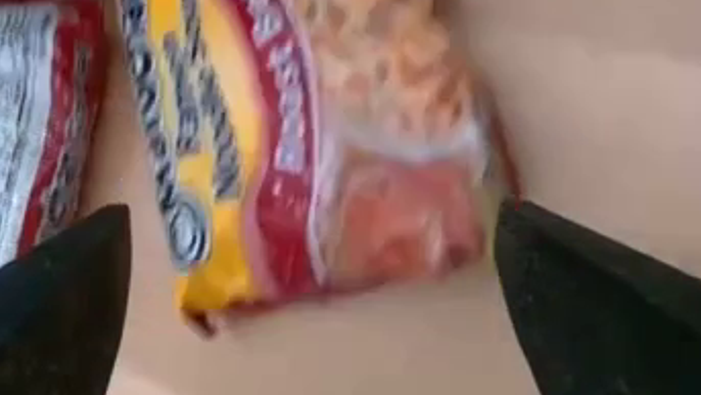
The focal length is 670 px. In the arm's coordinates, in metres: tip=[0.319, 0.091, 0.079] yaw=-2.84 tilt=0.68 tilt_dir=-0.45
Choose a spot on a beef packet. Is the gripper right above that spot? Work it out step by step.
Beef packet: at (303, 103)
Spot straight below the gripper: (417, 218)
Gap right in the picture ≈ -0.027 m
Gap up in the picture ≈ 0.028 m
Picture right, in the arm's axes = (cos(yaw), sin(yaw)) = (cos(-2.84), sin(-2.84)) = (-0.955, -0.297)
Picture up, in the arm's axes = (-sin(yaw), cos(yaw)) = (0.297, -0.955)
Move = gap right * picture right + gap up * picture up = -0.027 * (-0.955, -0.297) + 0.028 * (0.297, -0.955) = (0.034, -0.019) m
Goal = tip + move = (0.319, 0.091) + (0.034, -0.019) = (0.353, 0.072) m
Length of the move = sqrt(0.034^2 + (-0.019)^2) = 0.039 m
Lined up (within 0.02 m)? 0.039 >= 0.02, so no
